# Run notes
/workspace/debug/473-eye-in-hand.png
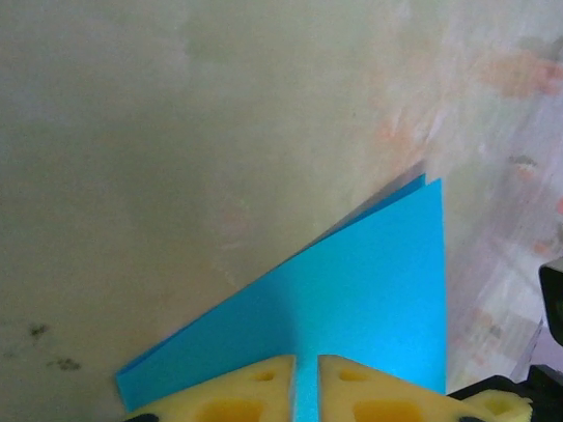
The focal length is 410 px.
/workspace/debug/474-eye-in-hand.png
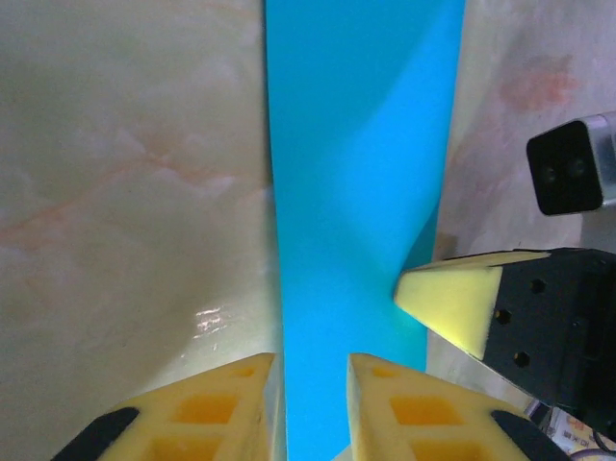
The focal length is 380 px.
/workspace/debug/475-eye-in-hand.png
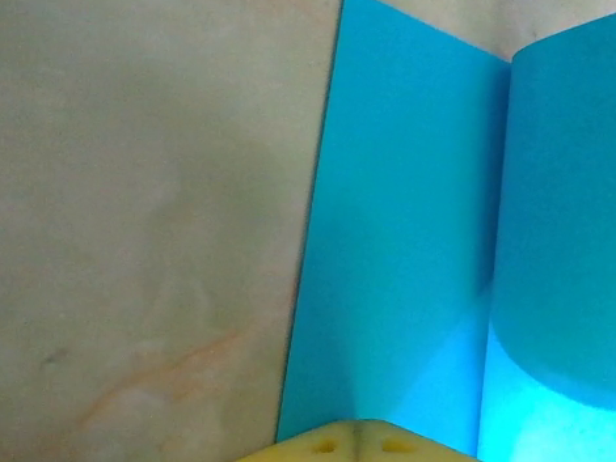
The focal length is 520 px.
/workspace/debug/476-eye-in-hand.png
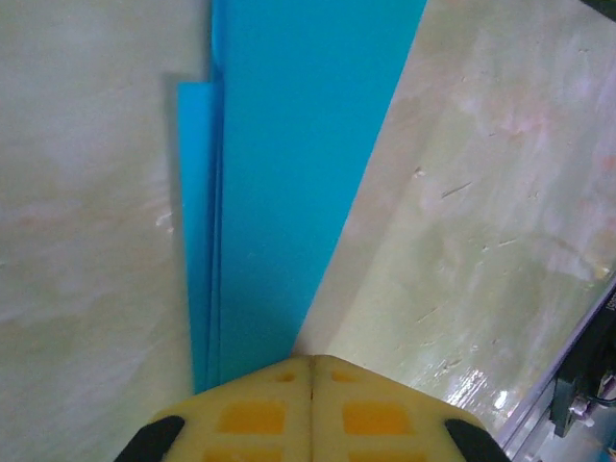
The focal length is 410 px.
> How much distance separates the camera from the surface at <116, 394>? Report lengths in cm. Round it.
Approximately 7 centimetres.
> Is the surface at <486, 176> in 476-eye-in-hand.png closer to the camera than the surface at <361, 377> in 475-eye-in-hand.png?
Nope.
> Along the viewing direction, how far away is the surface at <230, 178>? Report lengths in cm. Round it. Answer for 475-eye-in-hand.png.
Approximately 6 centimetres.
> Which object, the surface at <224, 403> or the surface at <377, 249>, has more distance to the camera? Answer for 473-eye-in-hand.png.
The surface at <377, 249>.
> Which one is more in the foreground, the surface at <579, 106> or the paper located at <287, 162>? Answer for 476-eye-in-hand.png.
The paper located at <287, 162>.
